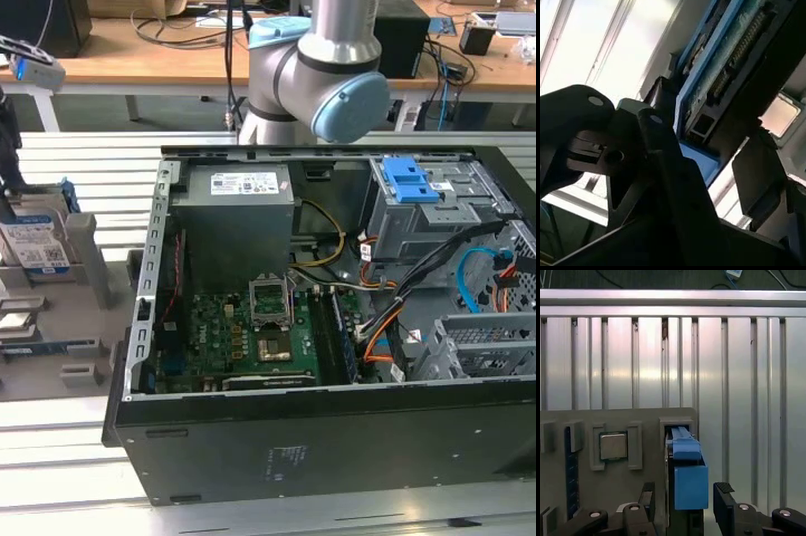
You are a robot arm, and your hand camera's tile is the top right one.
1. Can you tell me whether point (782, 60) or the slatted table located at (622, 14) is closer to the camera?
point (782, 60)
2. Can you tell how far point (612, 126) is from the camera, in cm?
Close to 10.4 centimetres.
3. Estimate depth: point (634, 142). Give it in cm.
Roughly 10.5 centimetres.
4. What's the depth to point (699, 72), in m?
That's 0.157 metres.
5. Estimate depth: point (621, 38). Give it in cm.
I'd estimate 27.5 centimetres.
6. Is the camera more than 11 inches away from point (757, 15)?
nope
